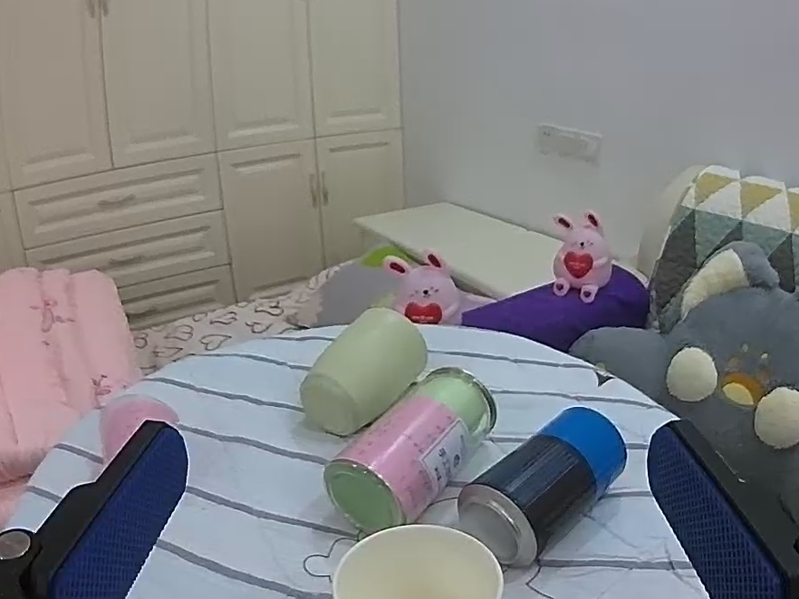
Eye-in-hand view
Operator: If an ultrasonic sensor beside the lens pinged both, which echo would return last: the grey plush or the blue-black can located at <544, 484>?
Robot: the grey plush
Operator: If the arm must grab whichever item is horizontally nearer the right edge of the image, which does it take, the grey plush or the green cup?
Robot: the grey plush
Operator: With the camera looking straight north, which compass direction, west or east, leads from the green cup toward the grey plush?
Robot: east
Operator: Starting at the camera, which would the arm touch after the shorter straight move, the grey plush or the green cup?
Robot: the green cup
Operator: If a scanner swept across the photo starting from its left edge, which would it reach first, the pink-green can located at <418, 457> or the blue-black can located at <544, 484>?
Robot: the pink-green can
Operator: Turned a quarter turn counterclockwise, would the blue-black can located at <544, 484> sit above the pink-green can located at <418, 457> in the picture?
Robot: yes
